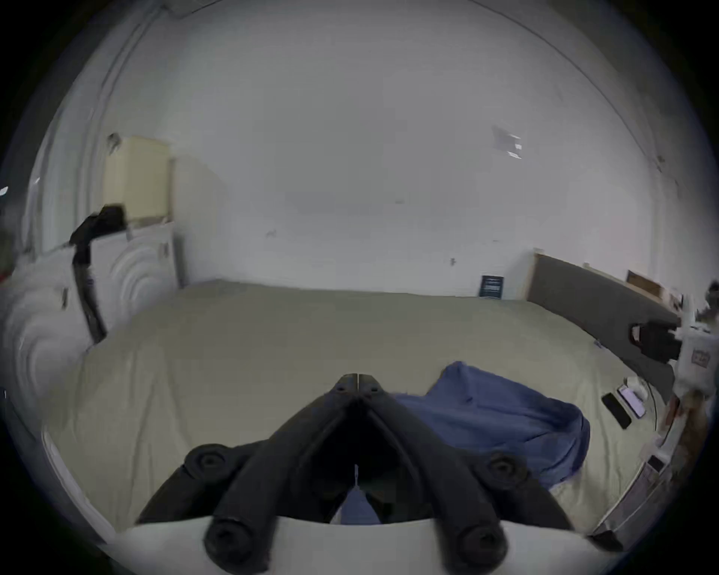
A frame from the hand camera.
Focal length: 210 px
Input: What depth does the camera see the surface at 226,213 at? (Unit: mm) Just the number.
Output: 947
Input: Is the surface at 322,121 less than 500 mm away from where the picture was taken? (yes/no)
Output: No.
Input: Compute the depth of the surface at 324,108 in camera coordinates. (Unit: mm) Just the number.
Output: 799
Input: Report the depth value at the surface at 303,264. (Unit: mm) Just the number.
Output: 1058
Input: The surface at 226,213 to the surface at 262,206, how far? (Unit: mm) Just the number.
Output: 224
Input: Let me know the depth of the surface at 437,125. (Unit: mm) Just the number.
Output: 853
